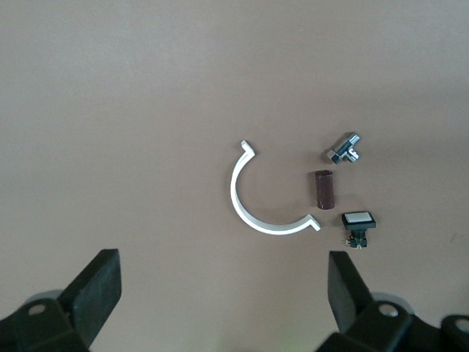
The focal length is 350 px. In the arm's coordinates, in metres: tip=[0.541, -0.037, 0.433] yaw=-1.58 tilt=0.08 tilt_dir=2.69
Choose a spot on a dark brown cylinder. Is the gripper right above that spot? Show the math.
Dark brown cylinder: pixel (326, 194)
Going straight down, the gripper lands at: (248, 133)
Offset right in the image ≈ 0.127 m
Offset up in the image ≈ -0.103 m
Image right, in the arm's axes = (cos(yaw), sin(yaw)) = (cos(-1.58), sin(-1.58)) = (-0.009, -1.000)
Image up, in the arm's axes = (-sin(yaw), cos(yaw)) = (1.000, -0.009)
Move = offset right · image right + offset up · image up = 0.127 · (-0.009, -1.000) + (-0.103) · (1.000, -0.009) = (-0.104, -0.126) m
Goal = tip + move = (0.541, -0.037) + (-0.104, -0.126) = (0.437, -0.163) m
Length of the move = √((-0.104)² + (-0.126)²) = 0.163 m
Lined up (within 0.02 m)? 0.163 ≥ 0.02, so no
